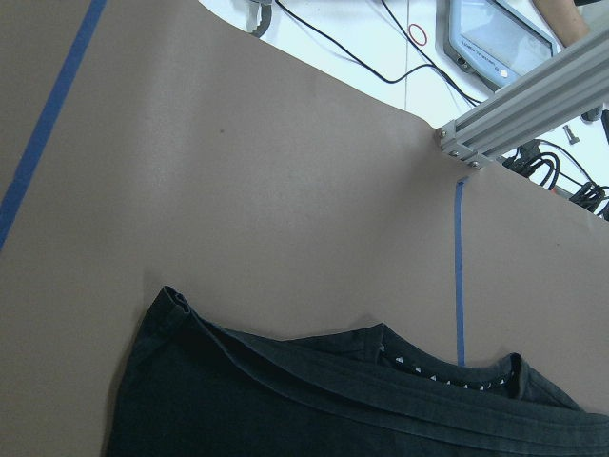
Input: dist the spot at pixel (151, 242) to the spot at pixel (166, 432)?
[A] 538 millimeters
[B] 263 millimeters
[C] 129 millimeters
Output: [C] 129 millimeters
Input: Depth reading at the spot at pixel (524, 190)?
[A] 576 millimeters
[B] 139 millimeters
[C] 283 millimeters
Output: [A] 576 millimeters
Input: How far does the camera sit from the spot at pixel (383, 383)?
[A] 232 millimeters
[B] 375 millimeters
[C] 606 millimeters
[D] 979 millimeters
Output: [B] 375 millimeters
Input: Could you estimate how far the spot at pixel (97, 55) is from the camera?
[A] 340 millimeters
[B] 167 millimeters
Output: [A] 340 millimeters
Input: I want to know how far the spot at pixel (226, 69) is from the camera.
[A] 192 millimeters
[B] 397 millimeters
[C] 821 millimeters
Output: [B] 397 millimeters
Input: the depth at the spot at pixel (151, 242)?
[A] 171 millimeters
[B] 319 millimeters
Output: [B] 319 millimeters
